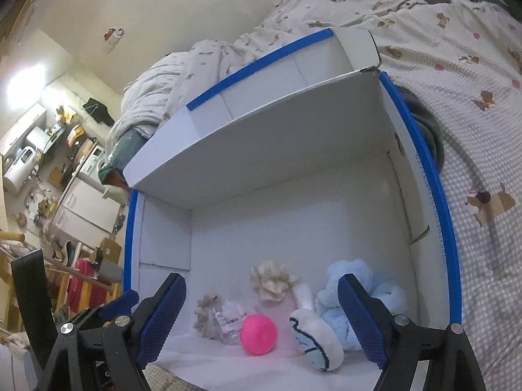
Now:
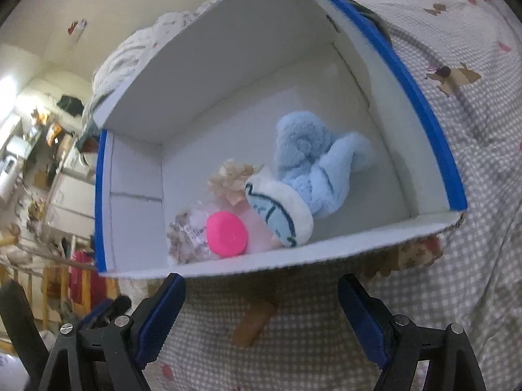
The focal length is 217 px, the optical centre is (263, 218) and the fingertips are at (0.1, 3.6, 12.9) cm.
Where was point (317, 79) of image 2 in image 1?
[367, 195]
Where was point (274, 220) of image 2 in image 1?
[313, 355]
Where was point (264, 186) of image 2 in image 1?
[309, 326]
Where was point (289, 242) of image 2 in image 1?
[321, 369]
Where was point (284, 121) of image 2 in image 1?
[336, 268]
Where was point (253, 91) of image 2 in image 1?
[300, 188]
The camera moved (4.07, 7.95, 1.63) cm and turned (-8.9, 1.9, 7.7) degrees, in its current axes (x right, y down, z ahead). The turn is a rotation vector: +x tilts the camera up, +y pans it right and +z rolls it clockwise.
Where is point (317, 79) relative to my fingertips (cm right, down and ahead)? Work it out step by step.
Match in image 1: (367, 195)
Lens distortion: too large to triangulate
Estimated depth ≈ 19.4 cm
Right of the camera ≈ 5.8 cm
Down from the camera ≈ -15.2 cm
From the fingertips = (right, down, depth) - fingertips = (5.8, -15.2, 19.4) - (0.1, 3.6, 12.9) = (5.7, -18.8, 6.5) cm
If I closed now, would that point be between the fingertips? no
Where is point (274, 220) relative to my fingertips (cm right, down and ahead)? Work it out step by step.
Match in image 1: (313, 355)
Lens distortion: too large to triangulate
Estimated depth ≈ 14.5 cm
Right of the camera = (x - centre x) · depth / focal length = (274 - 263) · 14.5 / 217 = 0.7 cm
Down from the camera = (y - centre y) · depth / focal length = (220 - 218) · 14.5 / 217 = 0.1 cm
From the fingertips = (right, down, depth) - fingertips = (0.7, 0.1, 14.5) - (0.1, 3.6, 12.9) = (0.6, -3.5, 1.6) cm
If I closed now, would that point be between the fingertips? no
